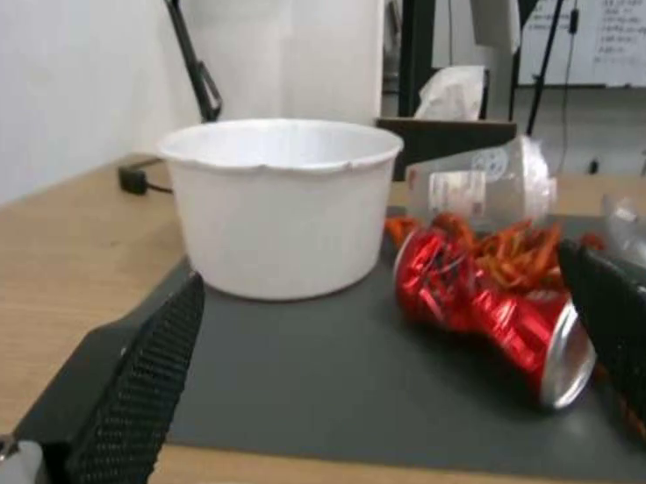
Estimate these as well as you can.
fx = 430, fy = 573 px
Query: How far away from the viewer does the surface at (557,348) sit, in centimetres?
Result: 22 centimeters
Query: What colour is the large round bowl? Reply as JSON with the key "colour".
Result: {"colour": "white"}
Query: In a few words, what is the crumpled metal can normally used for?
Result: Holding a drink
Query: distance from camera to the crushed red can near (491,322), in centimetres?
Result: 24 centimeters
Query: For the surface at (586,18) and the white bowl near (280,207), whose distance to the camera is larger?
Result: The surface at (586,18)
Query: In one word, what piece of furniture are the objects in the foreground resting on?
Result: Table
